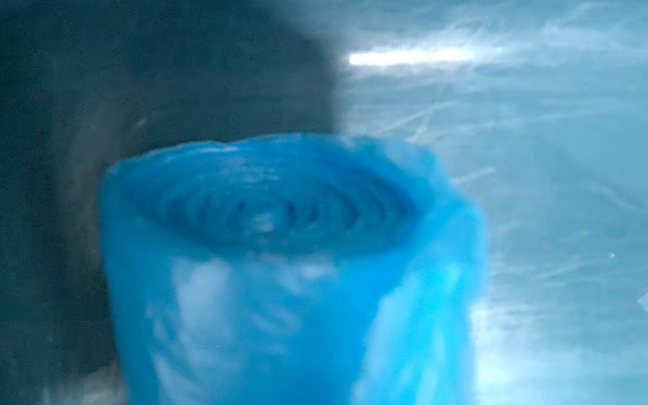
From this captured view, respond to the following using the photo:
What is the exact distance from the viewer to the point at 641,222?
3.88 inches

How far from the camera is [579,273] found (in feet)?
0.33

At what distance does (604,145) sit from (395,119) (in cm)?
4.0

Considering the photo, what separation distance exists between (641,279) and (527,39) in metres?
0.06

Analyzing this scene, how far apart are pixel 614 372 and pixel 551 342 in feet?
0.06

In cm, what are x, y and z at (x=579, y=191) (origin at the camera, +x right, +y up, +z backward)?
(4.7, 0.2, -9.3)

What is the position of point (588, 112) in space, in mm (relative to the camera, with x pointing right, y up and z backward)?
(46, 15, -87)

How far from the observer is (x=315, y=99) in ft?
0.25

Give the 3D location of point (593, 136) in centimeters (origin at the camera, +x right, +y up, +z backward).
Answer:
(4.8, 1.2, -8.9)

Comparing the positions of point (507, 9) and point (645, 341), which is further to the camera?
point (645, 341)

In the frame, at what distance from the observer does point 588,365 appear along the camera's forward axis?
0.11m

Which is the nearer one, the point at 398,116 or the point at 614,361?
the point at 398,116

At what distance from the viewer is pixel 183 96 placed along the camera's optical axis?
0.07 metres

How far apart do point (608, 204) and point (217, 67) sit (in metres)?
0.08

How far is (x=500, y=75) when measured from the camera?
81 millimetres

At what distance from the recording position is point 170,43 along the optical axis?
0.221ft

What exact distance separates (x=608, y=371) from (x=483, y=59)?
0.249 ft

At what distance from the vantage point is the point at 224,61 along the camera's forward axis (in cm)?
7.1

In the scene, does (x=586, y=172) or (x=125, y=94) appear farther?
(x=586, y=172)

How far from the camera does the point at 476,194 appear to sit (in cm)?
8.9

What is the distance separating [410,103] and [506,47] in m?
0.02
